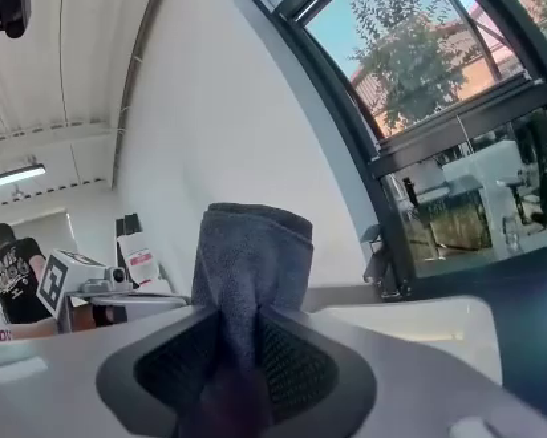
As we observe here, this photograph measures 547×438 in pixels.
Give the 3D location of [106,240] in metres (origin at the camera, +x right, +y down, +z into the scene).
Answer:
(-3.016, 0.447, 2.907)

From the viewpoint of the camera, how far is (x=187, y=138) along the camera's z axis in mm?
1058

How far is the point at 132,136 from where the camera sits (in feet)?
5.890

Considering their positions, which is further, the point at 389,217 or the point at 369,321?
the point at 389,217

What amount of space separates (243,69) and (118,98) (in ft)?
5.850

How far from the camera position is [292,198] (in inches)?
28.34

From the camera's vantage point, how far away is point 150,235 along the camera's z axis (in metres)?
2.237

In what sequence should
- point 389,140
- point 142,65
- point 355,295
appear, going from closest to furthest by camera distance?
1. point 355,295
2. point 389,140
3. point 142,65

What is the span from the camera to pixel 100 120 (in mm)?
1746

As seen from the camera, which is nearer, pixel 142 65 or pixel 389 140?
pixel 389 140

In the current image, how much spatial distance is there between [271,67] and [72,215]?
13.815 ft

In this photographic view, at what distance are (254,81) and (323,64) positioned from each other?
336 mm

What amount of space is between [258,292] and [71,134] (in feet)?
9.640

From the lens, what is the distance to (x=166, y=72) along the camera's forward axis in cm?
101.8

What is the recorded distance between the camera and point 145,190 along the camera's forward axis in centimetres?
189.2

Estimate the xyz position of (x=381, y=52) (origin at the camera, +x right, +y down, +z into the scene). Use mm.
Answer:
(469, -661, 636)

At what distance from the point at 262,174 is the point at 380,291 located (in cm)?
56.6

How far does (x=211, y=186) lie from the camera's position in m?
1.027

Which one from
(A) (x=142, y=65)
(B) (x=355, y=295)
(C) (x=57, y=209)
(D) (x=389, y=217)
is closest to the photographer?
(B) (x=355, y=295)

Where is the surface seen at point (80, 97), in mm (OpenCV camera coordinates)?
(-1967, -1273, 1283)

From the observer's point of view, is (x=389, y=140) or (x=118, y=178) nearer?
(x=389, y=140)

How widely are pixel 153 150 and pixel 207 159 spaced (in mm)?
873

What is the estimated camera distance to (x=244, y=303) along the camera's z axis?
0.104 meters
